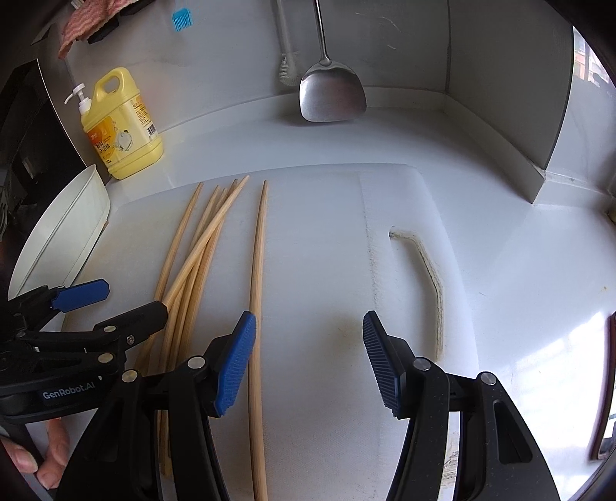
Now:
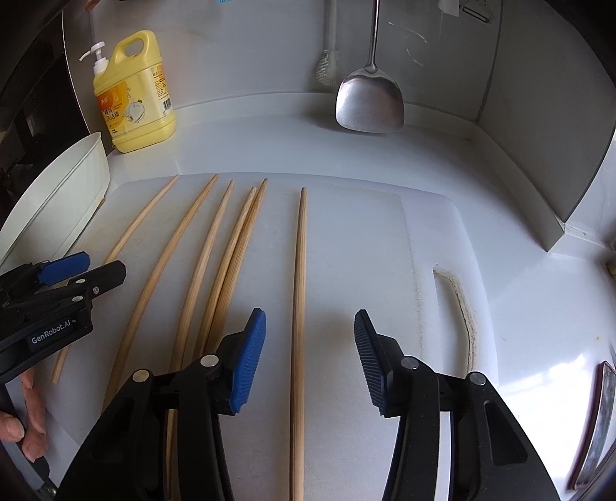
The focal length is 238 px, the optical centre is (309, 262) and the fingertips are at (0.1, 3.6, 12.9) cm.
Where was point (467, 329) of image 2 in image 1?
[434, 285]
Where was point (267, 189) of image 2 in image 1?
[243, 186]
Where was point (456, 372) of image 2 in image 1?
[422, 327]
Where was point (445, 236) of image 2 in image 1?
[406, 201]
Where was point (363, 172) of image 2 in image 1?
[327, 158]
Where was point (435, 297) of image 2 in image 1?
[392, 257]
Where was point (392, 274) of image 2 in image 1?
[347, 240]
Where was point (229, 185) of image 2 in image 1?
[216, 188]
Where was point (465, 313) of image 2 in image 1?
[430, 269]
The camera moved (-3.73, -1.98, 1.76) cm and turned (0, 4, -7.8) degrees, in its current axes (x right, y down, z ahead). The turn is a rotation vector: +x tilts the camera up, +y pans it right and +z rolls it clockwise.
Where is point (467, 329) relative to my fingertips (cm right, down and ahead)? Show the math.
Same point in image 1: (434, 285)
Lens distortion: too large to triangulate
Estimated depth ~ 12.8 cm
Right of the camera ~ 10.5 cm
Down from the camera ~ 4.4 cm
From the fingertips = (right, down, depth) - fingertips = (10.5, 4.4, 12.8) - (0.1, 3.6, 12.9) = (10.4, 0.8, -0.1) cm
Between the fingers? no
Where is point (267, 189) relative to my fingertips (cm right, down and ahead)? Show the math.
Same point in image 1: (243, 186)
Lens distortion: too large to triangulate
Estimated depth ~ 19.6 cm
Right of the camera ~ -3.6 cm
Down from the camera ~ -6.4 cm
From the fingertips = (right, down, depth) - fingertips = (-3.6, -6.4, 19.6) - (0.1, 3.6, 12.9) = (-3.7, -10.0, 6.7) cm
Between the fingers? no
